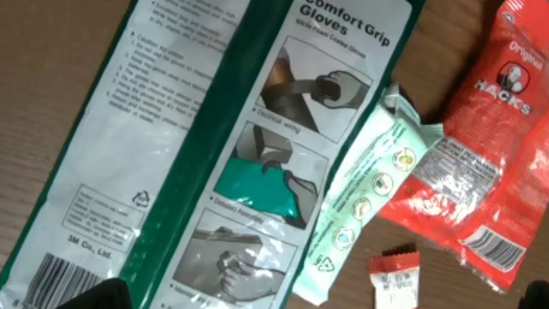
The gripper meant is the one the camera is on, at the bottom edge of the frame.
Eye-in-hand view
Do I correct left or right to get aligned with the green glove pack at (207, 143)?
left
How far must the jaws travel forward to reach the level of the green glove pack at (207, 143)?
about 13.4 cm
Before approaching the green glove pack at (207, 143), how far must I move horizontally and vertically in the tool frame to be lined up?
left 5.6 cm; down 2.8 cm
